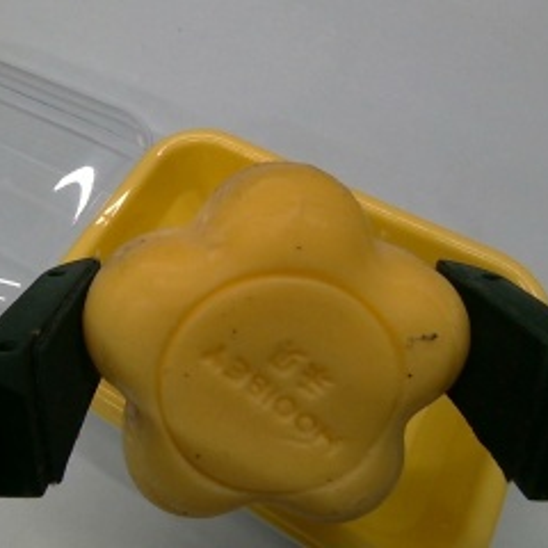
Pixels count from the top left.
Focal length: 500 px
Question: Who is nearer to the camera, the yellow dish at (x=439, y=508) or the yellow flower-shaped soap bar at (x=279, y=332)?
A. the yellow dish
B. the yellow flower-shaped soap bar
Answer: B

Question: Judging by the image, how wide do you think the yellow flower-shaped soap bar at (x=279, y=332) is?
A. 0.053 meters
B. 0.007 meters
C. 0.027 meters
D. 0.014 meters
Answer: A

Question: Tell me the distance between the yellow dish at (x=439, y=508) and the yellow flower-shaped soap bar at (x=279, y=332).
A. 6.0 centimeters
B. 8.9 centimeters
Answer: B

